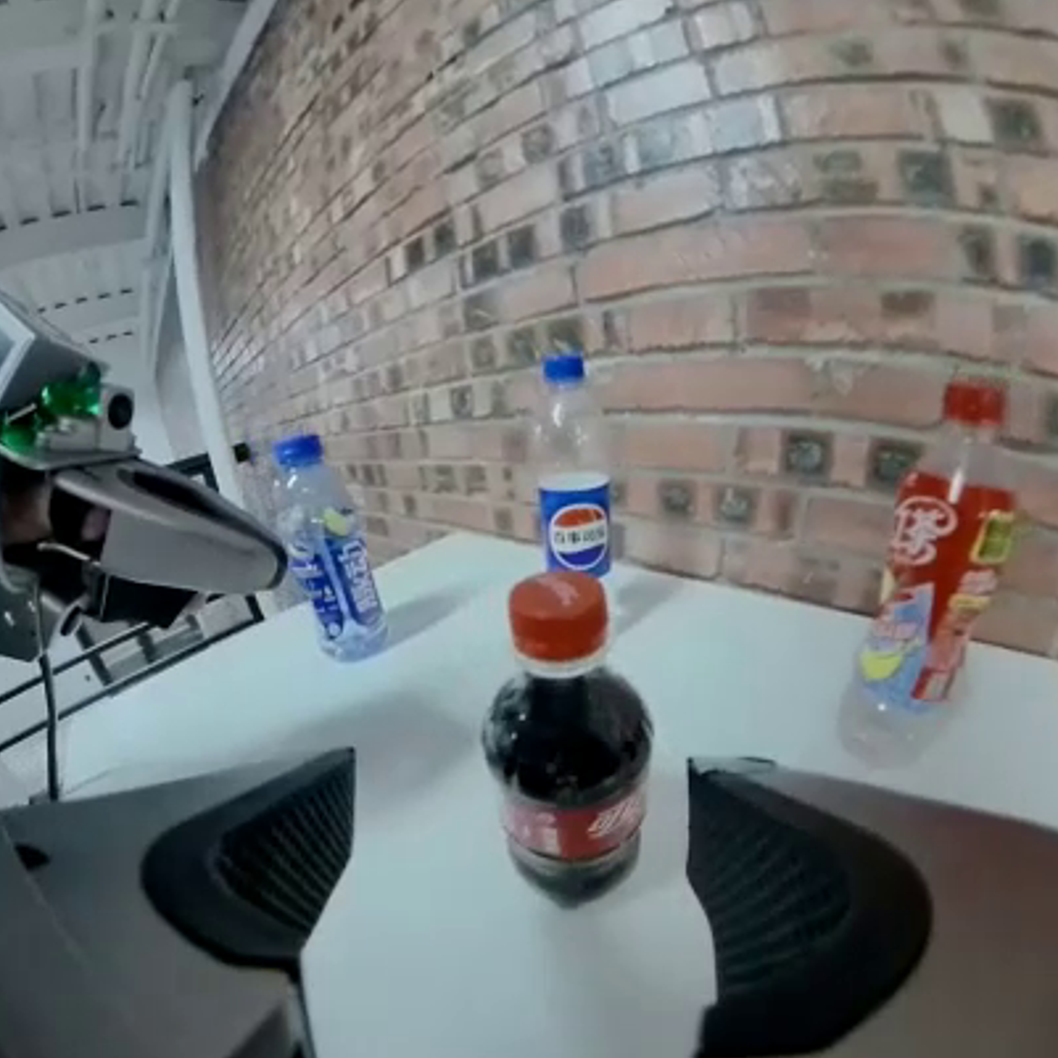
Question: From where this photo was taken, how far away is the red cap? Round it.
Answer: 11 centimeters

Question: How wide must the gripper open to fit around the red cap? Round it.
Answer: 3 centimeters

